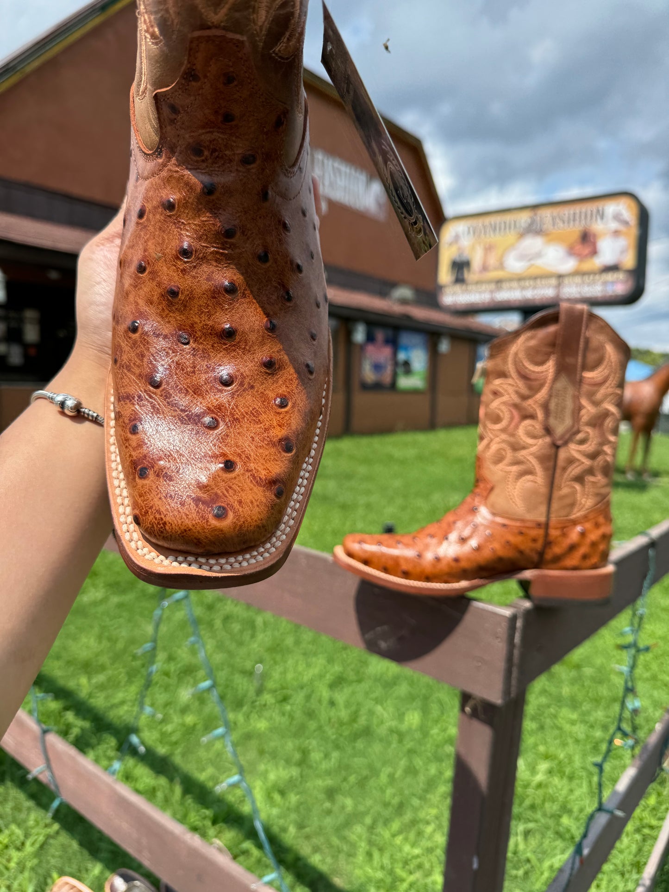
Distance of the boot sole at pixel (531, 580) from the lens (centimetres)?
70.8
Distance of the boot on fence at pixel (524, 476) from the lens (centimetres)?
72.0
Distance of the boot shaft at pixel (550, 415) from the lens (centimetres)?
70.8
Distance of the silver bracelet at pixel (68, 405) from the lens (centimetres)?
48.0
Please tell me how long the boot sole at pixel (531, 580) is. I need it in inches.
10.8
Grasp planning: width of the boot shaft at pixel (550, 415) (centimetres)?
14.1
